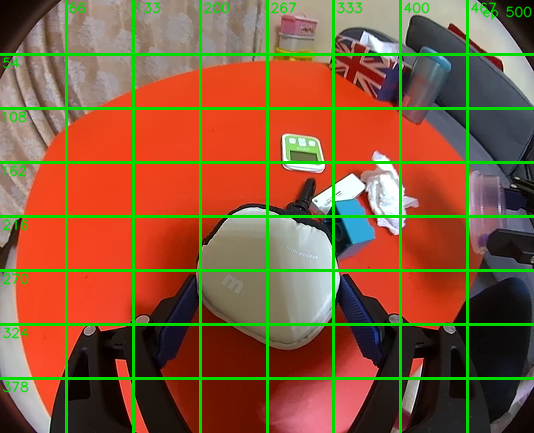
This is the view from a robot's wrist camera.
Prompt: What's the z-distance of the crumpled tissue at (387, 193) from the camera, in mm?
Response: 151

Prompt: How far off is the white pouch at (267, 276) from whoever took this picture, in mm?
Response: 109

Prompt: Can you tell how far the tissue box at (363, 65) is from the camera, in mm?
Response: 279

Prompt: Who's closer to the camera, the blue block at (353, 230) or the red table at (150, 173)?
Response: blue block

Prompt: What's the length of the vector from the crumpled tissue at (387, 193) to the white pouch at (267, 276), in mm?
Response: 122

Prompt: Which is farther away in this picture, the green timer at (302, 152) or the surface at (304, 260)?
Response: green timer at (302, 152)

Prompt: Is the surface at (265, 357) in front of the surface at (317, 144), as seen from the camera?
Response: Yes

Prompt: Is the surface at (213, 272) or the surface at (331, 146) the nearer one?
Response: surface at (213, 272)

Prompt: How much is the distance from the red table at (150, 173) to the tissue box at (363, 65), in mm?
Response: 414

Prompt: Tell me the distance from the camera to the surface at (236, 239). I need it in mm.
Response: 119

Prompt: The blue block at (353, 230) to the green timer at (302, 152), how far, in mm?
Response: 99

